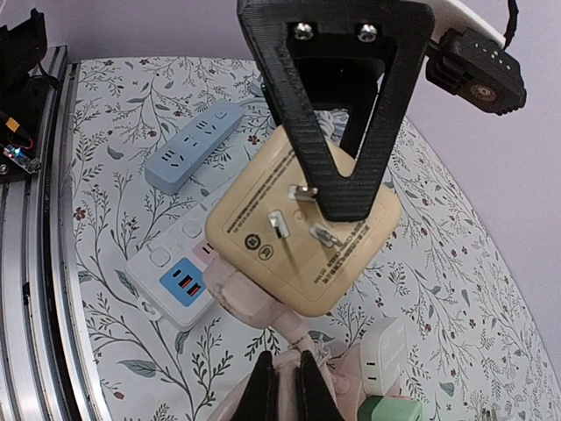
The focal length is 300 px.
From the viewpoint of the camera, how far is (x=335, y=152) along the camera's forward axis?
0.326ft

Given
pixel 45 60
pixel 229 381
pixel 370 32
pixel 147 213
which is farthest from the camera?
pixel 45 60

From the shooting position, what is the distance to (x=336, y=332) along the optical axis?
296 millimetres

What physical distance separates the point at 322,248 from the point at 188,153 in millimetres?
264

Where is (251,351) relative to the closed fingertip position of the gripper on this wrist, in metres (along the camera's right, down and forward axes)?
(-0.029, 0.079, 0.162)

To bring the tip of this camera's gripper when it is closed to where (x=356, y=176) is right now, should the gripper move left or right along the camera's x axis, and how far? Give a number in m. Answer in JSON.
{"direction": "right", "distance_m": 0.023}

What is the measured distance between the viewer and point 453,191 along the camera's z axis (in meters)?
0.57

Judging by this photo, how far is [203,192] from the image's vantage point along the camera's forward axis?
336mm

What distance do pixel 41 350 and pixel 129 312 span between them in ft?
0.30

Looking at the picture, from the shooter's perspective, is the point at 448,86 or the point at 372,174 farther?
the point at 448,86

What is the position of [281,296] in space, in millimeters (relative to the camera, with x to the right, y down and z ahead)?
(0, 31, 101)

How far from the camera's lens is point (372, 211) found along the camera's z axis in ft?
0.33

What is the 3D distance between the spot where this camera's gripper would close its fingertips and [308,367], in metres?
0.02

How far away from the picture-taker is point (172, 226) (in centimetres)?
26.5

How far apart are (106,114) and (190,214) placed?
0.21 meters

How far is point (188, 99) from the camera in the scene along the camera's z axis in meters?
0.42

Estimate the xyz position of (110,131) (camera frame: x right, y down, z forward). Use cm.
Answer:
(-21.9, -10.0, 33.2)

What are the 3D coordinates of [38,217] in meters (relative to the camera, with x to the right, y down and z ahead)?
(-0.253, 0.009, 0.239)

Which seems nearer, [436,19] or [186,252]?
[436,19]

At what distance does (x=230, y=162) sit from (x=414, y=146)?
434mm

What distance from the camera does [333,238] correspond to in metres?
0.10

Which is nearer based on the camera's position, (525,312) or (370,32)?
(370,32)

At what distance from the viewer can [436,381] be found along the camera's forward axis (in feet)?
0.98

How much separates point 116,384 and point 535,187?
0.71 m

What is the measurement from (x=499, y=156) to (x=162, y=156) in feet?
2.04

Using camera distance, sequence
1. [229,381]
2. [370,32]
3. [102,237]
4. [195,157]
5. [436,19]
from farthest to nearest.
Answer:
[195,157]
[102,237]
[229,381]
[436,19]
[370,32]

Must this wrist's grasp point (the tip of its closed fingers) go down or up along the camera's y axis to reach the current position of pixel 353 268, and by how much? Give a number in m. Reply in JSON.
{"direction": "up", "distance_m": 0.032}
